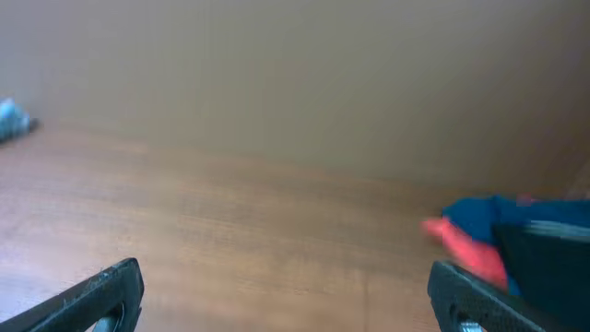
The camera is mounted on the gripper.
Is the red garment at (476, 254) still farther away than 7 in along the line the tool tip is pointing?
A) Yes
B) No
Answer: A)
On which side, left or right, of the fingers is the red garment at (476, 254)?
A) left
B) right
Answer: B)
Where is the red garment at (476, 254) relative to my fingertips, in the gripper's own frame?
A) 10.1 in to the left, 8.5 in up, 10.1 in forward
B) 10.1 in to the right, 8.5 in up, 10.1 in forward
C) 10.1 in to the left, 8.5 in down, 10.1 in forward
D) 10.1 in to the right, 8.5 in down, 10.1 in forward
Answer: D)
